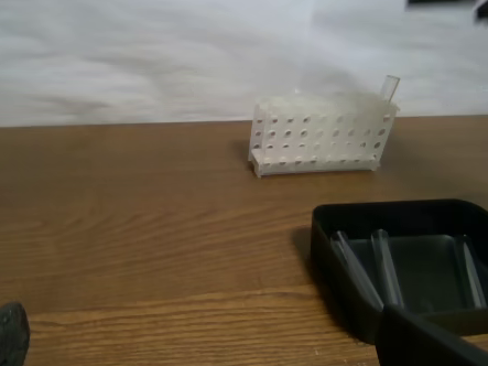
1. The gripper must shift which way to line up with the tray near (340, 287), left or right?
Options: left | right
right
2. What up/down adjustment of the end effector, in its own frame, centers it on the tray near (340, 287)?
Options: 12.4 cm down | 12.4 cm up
12.4 cm down
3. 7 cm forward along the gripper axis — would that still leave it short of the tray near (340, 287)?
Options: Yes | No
Yes
